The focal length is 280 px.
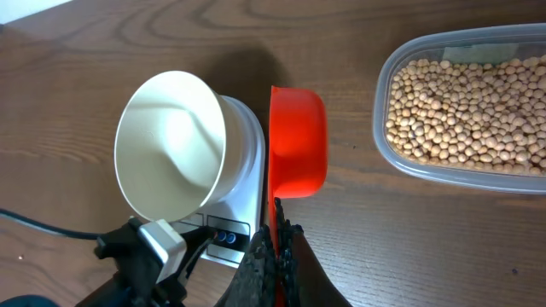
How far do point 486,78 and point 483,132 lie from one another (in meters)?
0.049

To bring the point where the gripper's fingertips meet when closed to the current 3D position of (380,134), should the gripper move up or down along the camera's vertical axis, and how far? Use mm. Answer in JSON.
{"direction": "up", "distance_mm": 50}

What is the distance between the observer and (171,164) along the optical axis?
1.221 ft

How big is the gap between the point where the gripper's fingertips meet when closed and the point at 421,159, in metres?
0.180

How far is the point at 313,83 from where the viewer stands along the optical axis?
0.340 metres

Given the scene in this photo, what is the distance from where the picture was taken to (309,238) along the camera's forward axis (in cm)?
32.7

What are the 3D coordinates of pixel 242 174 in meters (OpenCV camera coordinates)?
(-0.033, 0.026, 0.332)

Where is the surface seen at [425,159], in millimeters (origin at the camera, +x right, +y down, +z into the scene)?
(125, 6, 222)

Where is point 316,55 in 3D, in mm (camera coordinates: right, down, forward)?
(57, -120, 341)

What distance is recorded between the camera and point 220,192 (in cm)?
28.8

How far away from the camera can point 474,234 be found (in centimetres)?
25.8

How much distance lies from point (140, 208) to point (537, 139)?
373 millimetres

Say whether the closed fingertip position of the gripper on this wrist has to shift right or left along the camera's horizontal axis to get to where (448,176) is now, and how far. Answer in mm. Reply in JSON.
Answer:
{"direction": "right", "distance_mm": 136}

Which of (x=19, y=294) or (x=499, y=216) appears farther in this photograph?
(x=19, y=294)

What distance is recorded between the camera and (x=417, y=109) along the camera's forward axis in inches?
9.23

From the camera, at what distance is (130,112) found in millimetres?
339

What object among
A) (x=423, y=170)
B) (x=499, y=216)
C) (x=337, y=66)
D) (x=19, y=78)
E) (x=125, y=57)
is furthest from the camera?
(x=19, y=78)

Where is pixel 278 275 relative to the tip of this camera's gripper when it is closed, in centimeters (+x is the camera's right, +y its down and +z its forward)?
(0.2, -0.4, -2.6)

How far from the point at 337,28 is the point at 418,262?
275 mm

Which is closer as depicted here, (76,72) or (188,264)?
(188,264)

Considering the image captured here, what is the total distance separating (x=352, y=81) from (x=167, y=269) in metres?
0.273

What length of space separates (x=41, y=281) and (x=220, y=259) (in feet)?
1.546

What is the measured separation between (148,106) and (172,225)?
0.560 feet

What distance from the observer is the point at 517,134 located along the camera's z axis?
20.8cm

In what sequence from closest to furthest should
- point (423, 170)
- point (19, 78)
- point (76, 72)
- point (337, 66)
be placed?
point (423, 170)
point (337, 66)
point (76, 72)
point (19, 78)

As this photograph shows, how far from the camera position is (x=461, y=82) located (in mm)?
233

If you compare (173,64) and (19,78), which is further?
(19,78)
